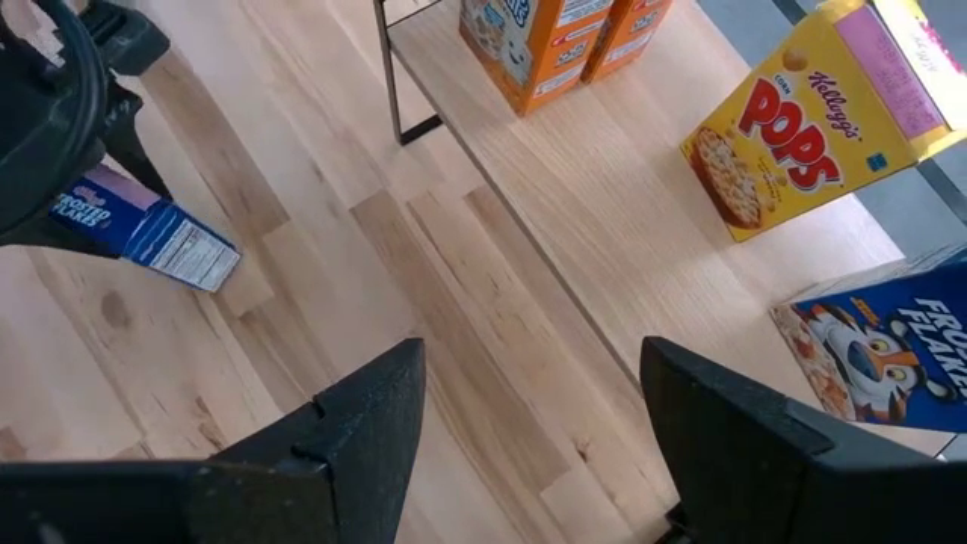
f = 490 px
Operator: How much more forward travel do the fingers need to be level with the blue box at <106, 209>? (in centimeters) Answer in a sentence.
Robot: The remaining forward travel before the fingers are even with the blue box at <106, 209> is 18 cm.
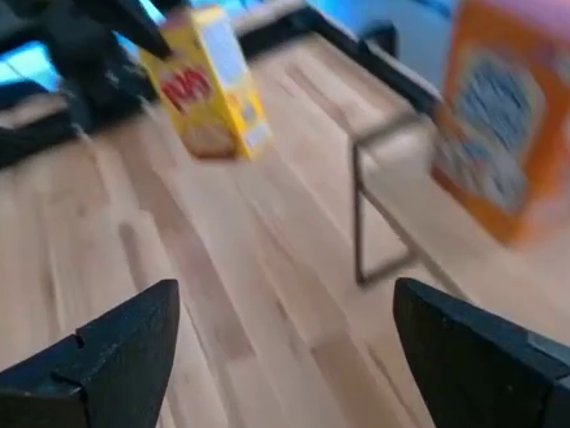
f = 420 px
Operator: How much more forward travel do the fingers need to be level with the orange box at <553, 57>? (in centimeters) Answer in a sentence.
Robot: The remaining forward travel before the fingers are even with the orange box at <553, 57> is 8 cm.
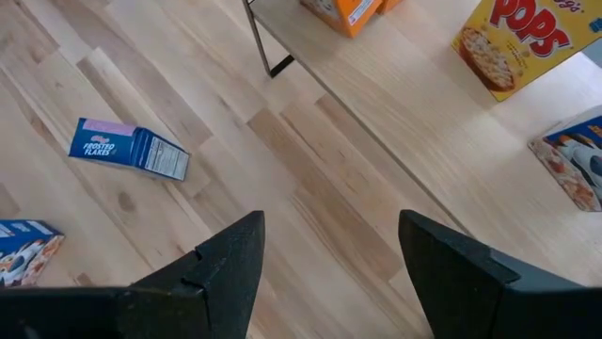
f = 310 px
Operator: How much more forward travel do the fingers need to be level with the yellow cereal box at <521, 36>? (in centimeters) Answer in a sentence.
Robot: The remaining forward travel before the fingers are even with the yellow cereal box at <521, 36> is 14 cm.
